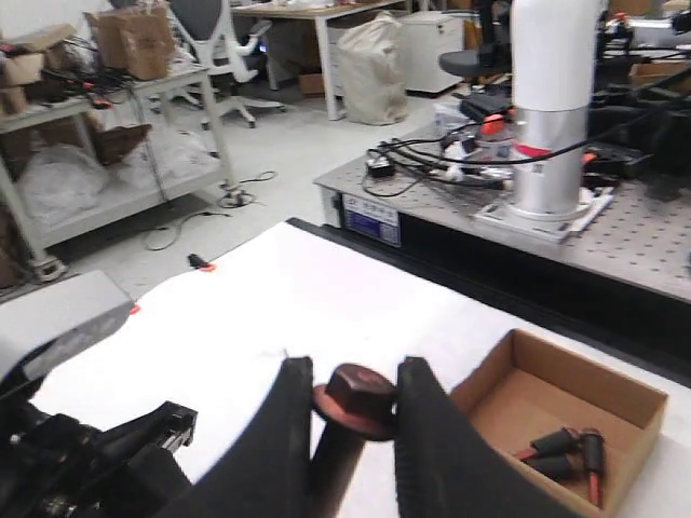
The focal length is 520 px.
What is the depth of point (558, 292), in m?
0.678
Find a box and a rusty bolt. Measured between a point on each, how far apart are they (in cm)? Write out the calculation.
Box: at (531, 389), depth ≈ 56.0 cm
Rusty bolt: at (358, 398), depth ≈ 9.8 cm
Offset across the image ≈ 23.1 cm
Depth offset = 56.0 − 9.8 = 46.2 cm
Distance = √(offset across the image² + depth offset²) = √(23.1² + 46.2²) = 51.7 cm
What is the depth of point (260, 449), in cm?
7.5
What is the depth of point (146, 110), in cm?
295.8
